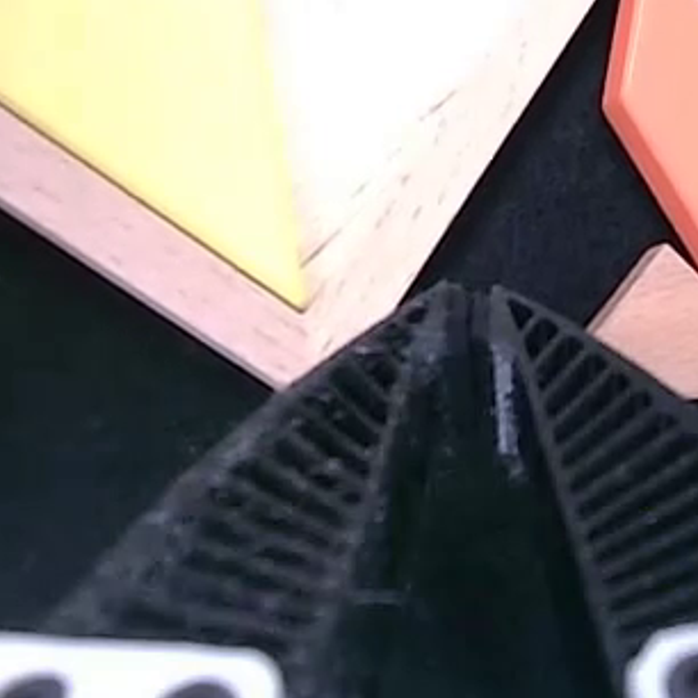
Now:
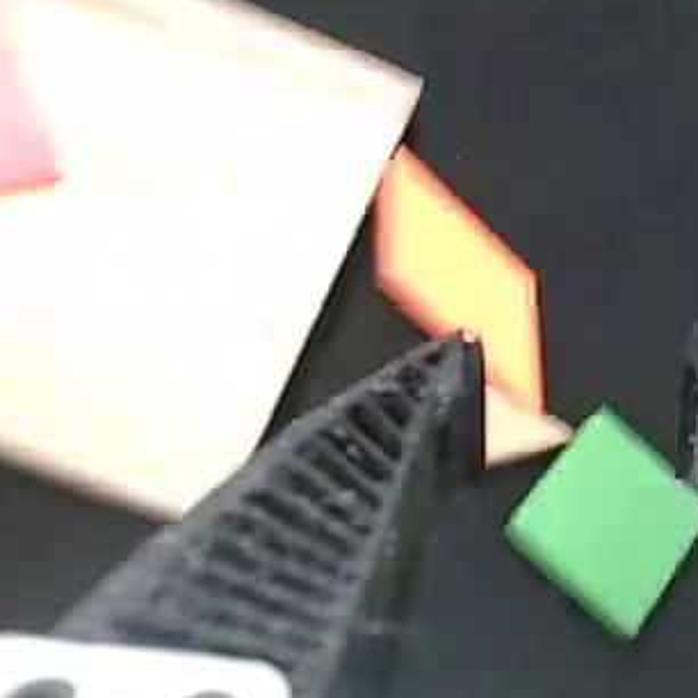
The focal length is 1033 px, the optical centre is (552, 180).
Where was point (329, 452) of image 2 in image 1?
on the gripper
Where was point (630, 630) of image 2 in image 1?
out of view
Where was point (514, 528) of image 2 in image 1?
out of view
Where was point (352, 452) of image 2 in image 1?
on the gripper
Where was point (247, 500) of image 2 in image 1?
on the gripper
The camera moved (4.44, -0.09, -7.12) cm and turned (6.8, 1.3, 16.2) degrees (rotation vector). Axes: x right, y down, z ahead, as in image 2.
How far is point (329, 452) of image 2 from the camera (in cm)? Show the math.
In image 1: it moves with the camera, so can't triangulate
Estimated depth ≈ 10.2 cm
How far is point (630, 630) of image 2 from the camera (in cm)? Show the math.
In image 1: out of view, so can't triangulate
Estimated depth ≈ 22.5 cm
